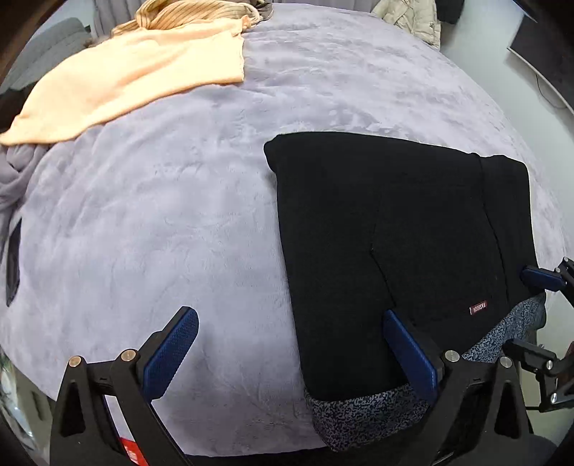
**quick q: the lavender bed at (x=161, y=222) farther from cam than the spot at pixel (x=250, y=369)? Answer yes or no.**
yes

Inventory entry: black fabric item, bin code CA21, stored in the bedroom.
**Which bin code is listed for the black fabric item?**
The bin code listed is CA21.

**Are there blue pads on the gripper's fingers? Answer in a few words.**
Yes, there are.

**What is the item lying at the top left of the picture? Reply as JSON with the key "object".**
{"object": "light orange cloth"}

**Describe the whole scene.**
A black garment or piece of cloth, with a speckled grey section at its lower edge, lies on a pale lavender-grey bed. A light orange cloth lies near the top left corner. Black gripper parts with blue pads reach in from the bottom and right of the view.

